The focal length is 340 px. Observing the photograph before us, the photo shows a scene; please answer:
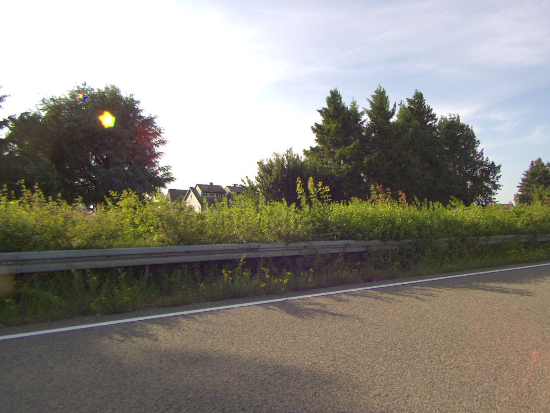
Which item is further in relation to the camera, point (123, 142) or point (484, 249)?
point (123, 142)

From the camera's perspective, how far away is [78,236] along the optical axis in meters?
5.44

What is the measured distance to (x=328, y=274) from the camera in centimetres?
724

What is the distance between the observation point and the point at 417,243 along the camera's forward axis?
930cm

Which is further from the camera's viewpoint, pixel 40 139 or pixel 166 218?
pixel 40 139

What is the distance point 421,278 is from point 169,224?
552 centimetres

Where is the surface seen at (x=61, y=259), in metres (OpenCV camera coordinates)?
(-3.33, 0.80, 5.28)

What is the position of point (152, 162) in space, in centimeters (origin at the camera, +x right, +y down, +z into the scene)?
(-962, -332, 2659)

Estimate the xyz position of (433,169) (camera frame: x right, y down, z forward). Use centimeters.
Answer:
(1834, -411, 3909)

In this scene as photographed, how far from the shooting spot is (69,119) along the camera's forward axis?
2466 centimetres

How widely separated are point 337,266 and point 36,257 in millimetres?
5745

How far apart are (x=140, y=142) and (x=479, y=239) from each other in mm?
23870

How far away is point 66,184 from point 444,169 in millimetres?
42439

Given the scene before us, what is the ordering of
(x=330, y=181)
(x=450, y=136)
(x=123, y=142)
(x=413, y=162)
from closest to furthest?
(x=123, y=142), (x=330, y=181), (x=413, y=162), (x=450, y=136)

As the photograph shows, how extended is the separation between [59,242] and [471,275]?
8.46 meters

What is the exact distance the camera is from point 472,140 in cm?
4507

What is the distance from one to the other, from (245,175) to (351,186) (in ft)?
35.2

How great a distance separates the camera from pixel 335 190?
32.0m

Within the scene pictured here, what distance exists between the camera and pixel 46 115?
22.6 meters

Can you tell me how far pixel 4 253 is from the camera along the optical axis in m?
4.91

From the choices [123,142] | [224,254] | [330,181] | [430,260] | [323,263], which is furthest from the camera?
[330,181]

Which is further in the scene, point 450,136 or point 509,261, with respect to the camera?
point 450,136

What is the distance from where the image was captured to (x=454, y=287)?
6675mm
